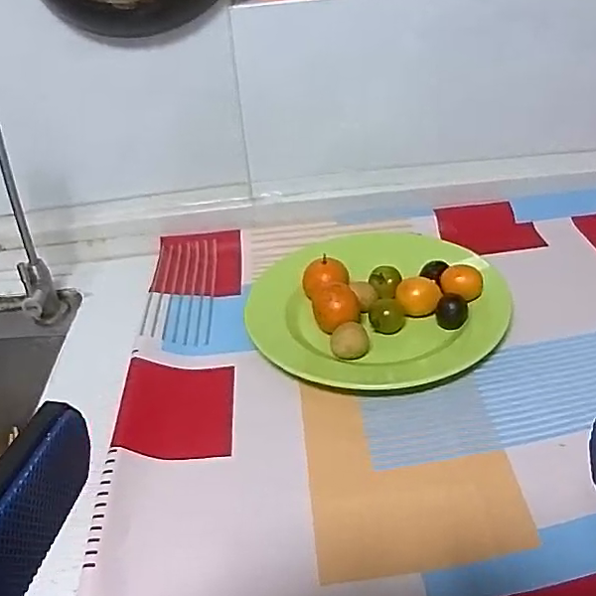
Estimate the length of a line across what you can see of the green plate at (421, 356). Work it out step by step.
Real size ≈ 21.5 cm
Edges: (244, 312), (511, 312)
Size in the image = 511 − 244 = 267 px
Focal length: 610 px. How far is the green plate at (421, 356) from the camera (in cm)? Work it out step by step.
Depth = focal length × real size / size in the image = 610 × 21.5 / 267 = 49.1 cm
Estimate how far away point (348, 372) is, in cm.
42.8
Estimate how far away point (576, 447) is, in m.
0.360
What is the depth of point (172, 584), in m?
0.289
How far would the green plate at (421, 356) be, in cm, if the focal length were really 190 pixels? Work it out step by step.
Depth = focal length × real size / size in the image = 190 × 21.5 / 267 = 15.3 cm
